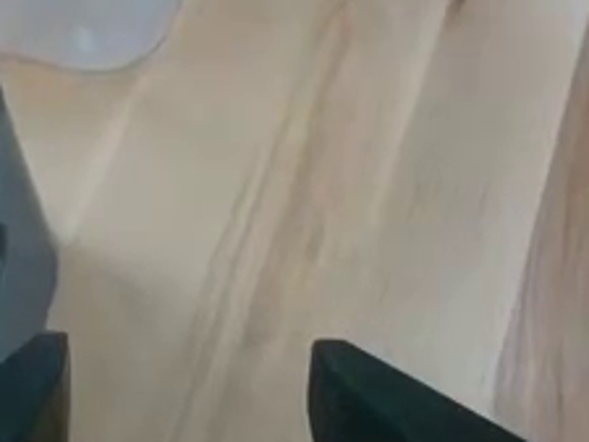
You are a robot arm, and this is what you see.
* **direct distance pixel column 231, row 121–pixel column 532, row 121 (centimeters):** 9.4
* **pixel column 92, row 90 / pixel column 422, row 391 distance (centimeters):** 23.4
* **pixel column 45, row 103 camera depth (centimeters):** 29.8
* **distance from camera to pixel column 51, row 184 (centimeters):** 28.3
